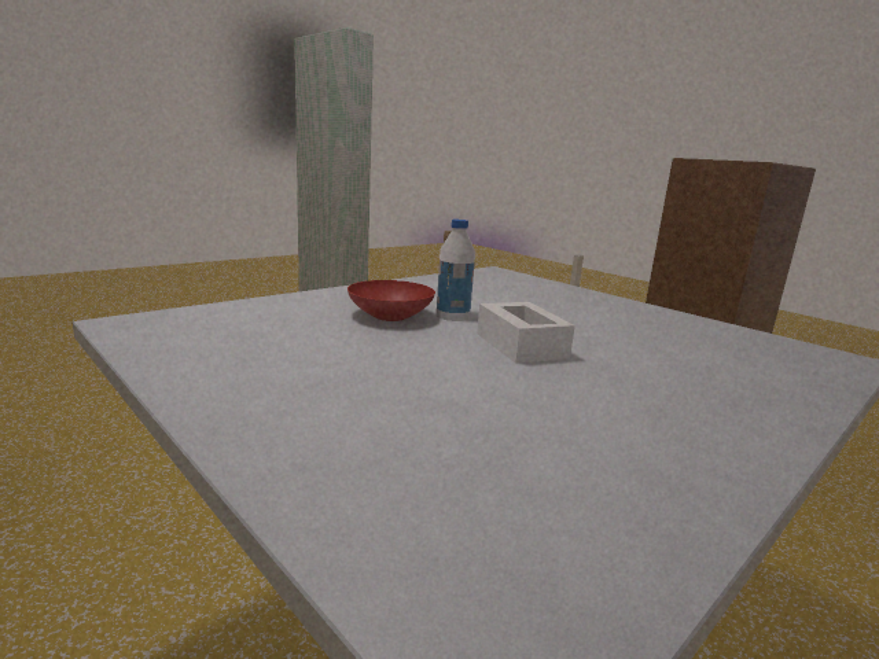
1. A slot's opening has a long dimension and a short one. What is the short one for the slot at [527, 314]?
4.8 centimeters
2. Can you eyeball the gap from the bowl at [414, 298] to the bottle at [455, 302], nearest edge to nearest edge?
0.8 centimeters
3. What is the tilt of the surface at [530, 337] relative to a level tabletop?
90 degrees
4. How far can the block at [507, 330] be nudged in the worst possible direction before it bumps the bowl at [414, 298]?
9.1 centimeters
